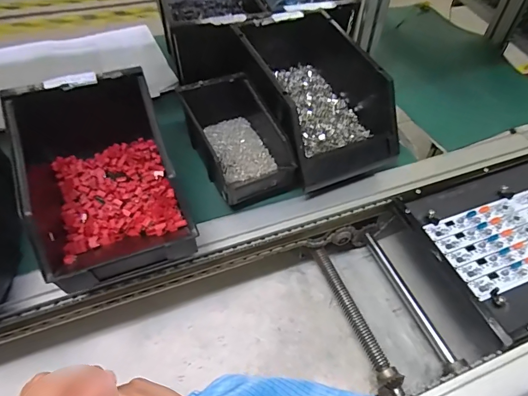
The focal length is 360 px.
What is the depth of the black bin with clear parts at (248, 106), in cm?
50.7
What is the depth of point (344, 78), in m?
0.478
